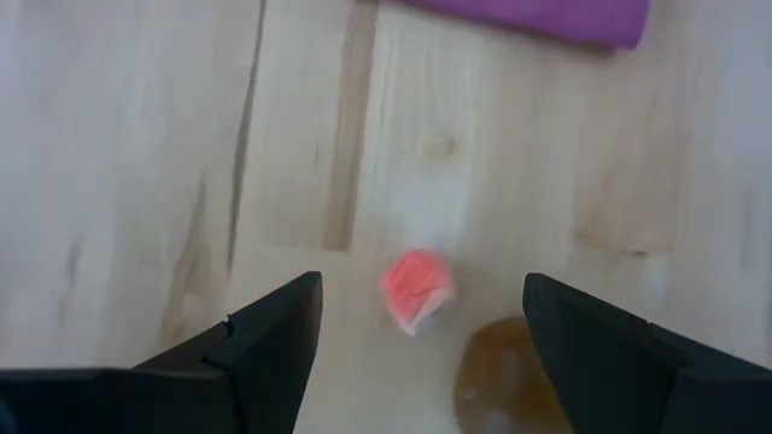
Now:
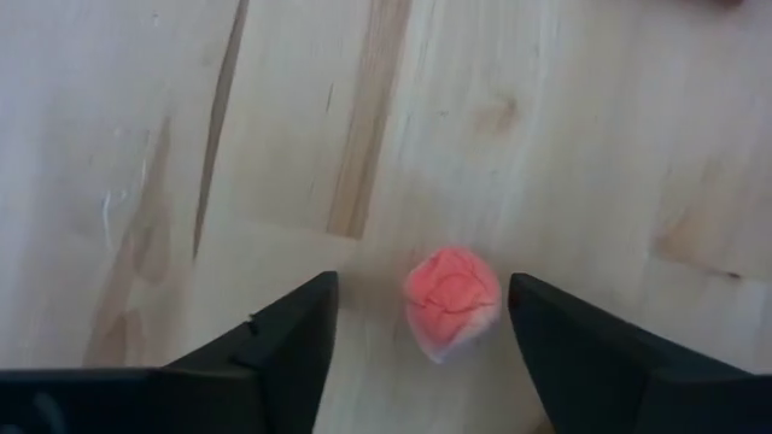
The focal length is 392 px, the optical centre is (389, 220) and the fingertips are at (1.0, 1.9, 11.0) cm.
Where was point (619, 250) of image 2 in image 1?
[547, 242]
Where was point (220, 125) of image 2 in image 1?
[240, 182]
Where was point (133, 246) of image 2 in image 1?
[184, 272]
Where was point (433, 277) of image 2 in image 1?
[401, 272]
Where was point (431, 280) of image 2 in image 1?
[402, 274]
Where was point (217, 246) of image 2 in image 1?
[245, 266]
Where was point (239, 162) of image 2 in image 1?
[256, 206]
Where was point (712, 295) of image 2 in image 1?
[625, 270]
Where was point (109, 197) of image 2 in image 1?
[165, 239]
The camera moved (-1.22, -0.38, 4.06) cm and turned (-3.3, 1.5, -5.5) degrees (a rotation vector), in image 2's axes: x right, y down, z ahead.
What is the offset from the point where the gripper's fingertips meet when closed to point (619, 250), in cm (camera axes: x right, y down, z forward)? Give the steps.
In image 1: (547, 242)
Lens distortion: small
With the camera's turn undone = (547, 242) rotated by (3.3, -1.5, 5.5) degrees = (533, 234)
Disparity in x = 533 - 619 = -86 px
Pixels from centre = 533 - 389 = 144 px
Depth = (focal length × move right - pixels from centre × move ahead) / disparity = (392 × (-1.22) - 144 × 4.06) / (-86) = (-478.24 - 584.64) / (-86) = -1062.88 / (-86) = 12.4 cm
Right of the camera = (x - centre x) × depth / focal length = (619 - 389) × 12.4 / 392 = 7.3 cm
Down from the camera = (y - centre y) × depth / focal length = (250 - 220) × 12.4 / 392 = 0.9 cm
From the fingertips = (right, down, depth) - fingertips = (7.3, 0.9, 12.4) - (1.0, 1.9, 11.0) = (6.3, -1.0, 1.4) cm
Between the fingers? no
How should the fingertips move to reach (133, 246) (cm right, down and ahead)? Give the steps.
In image 1: (184, 272)
Lens distortion: small
With the camera's turn undone = (184, 272) rotated by (3.3, -1.5, 5.5) degrees = (169, 229)
Disparity in x = 169 - 133 = 36 px
Pixels from centre = 169 - 389 = -220 px
Depth = (focal length × move right - pixels from centre × move ahead) / disparity = (392 × (-1.22) - (-220) × 4.06) / 36 = (-478.24 - (-893.2)) / 36 = 414.96 / 36 = 11.5 cm
Right of the camera = (x - centre x) × depth / focal length = (133 - 389) × 11.5 / 392 = -7.5 cm
Down from the camera = (y - centre y) × depth / focal length = (246 - 220) × 11.5 / 392 = 0.8 cm
From the fingertips = (right, down, depth) - fingertips = (-7.5, 0.8, 11.5) - (1.0, 1.9, 11.0) = (-8.5, -1.1, 0.5) cm
Between the fingers? no
